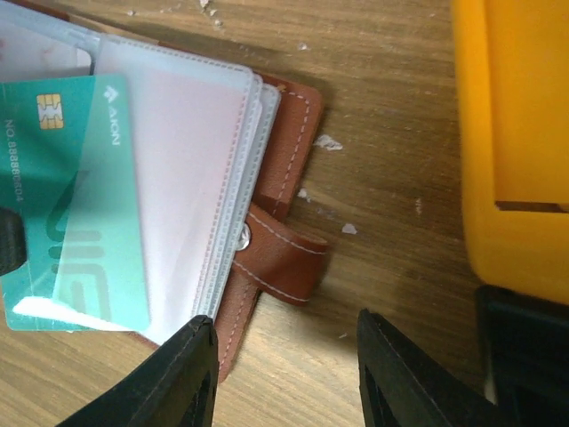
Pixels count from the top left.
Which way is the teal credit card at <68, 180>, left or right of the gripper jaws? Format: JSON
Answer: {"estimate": "left"}
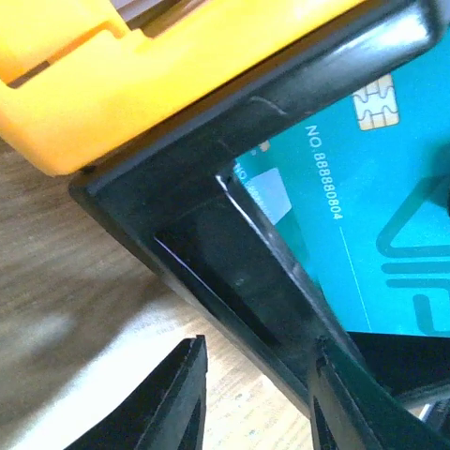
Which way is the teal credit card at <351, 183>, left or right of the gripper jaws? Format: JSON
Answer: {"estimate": "right"}
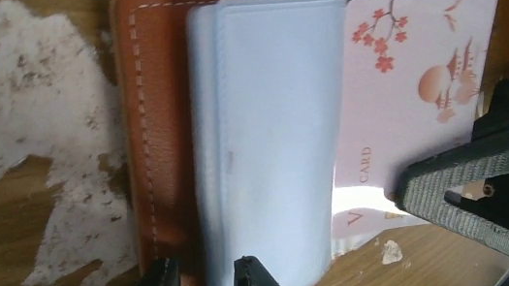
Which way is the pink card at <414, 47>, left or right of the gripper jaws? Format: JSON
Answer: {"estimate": "right"}
